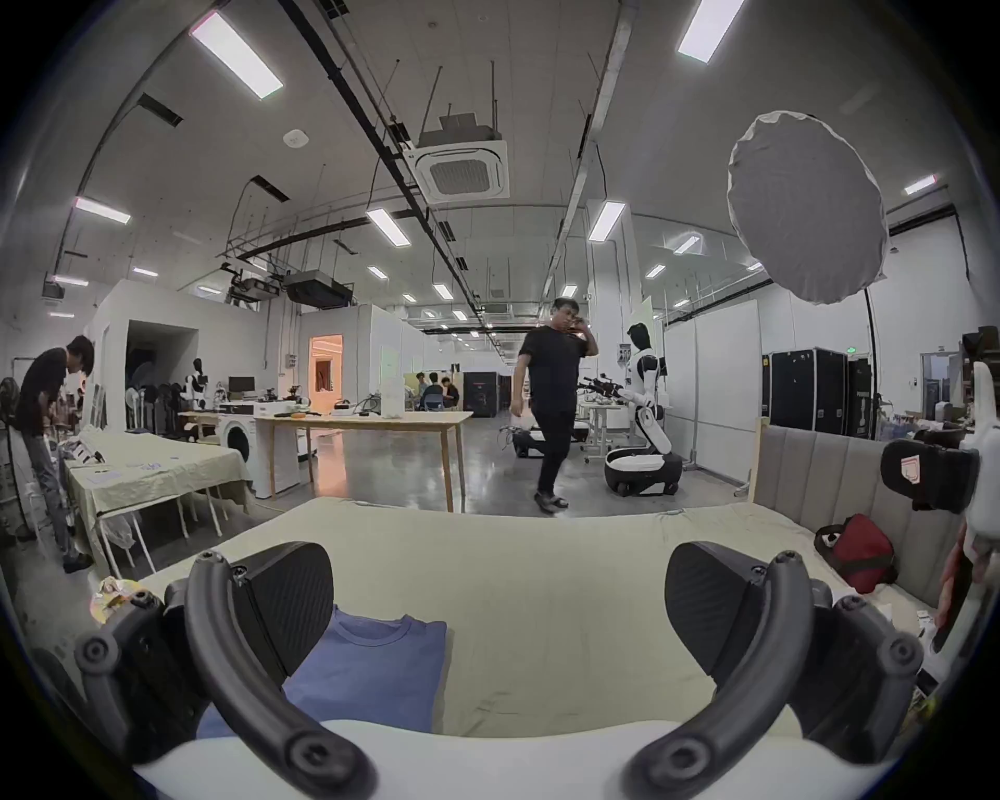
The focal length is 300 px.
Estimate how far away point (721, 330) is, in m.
2.517
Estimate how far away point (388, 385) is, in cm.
207.7
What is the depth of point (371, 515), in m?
1.055
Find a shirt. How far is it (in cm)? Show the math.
Position in the image: (557, 351)
Endpoints: (541, 412), (557, 329)
Size in pixels = sqrt((557 - 541)^2 + (412 - 329)^2) = 85 px
Physical size: about 65.0 cm
Depth = focal length * physical size / size in pixels = 300 * 65.0 / 85 = 229.4 cm
